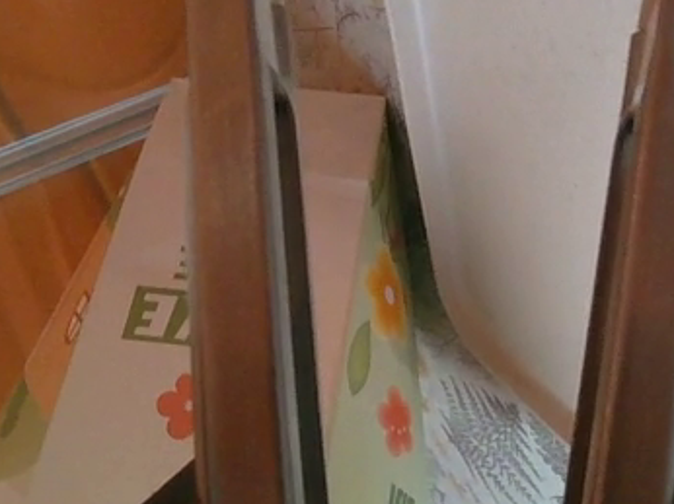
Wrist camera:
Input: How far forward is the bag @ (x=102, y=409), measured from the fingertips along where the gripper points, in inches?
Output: 6.1
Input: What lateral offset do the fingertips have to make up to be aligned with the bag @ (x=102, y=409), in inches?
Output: left: 5.2
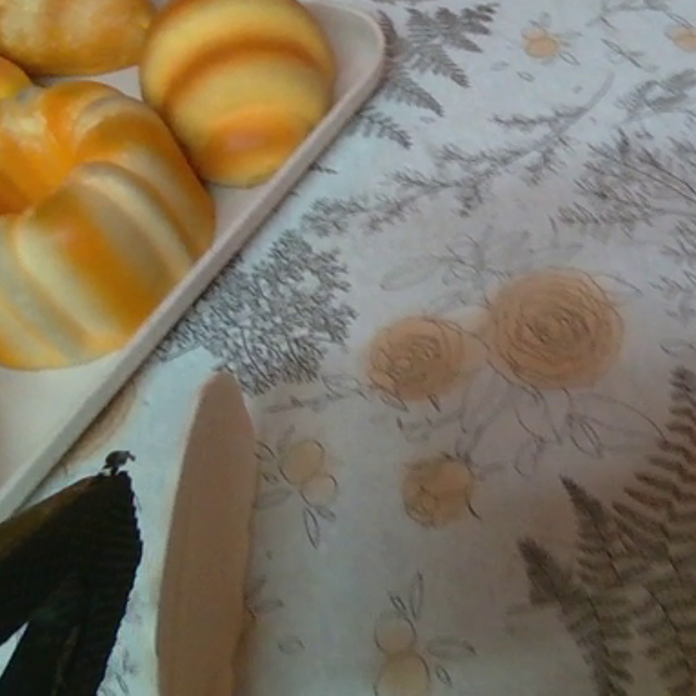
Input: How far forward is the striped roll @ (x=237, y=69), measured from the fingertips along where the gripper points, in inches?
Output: 6.5
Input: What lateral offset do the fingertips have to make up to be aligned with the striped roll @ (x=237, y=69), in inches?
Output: left: 2.9
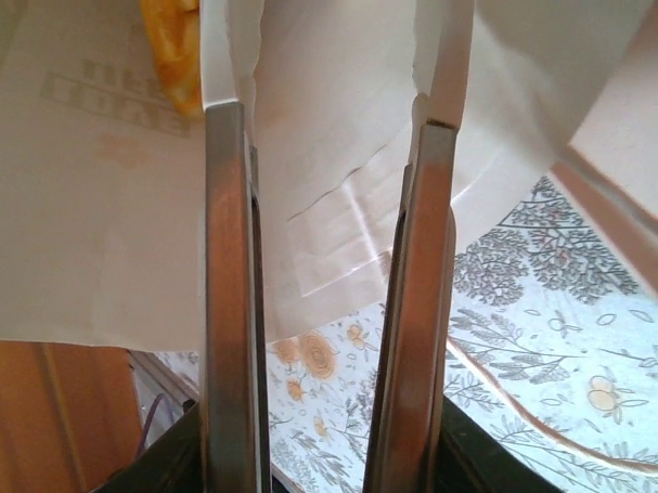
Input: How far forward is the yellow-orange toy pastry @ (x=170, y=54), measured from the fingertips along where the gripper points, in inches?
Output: 6.5
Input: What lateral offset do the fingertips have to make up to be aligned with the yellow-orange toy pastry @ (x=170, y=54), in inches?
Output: left: 2.9
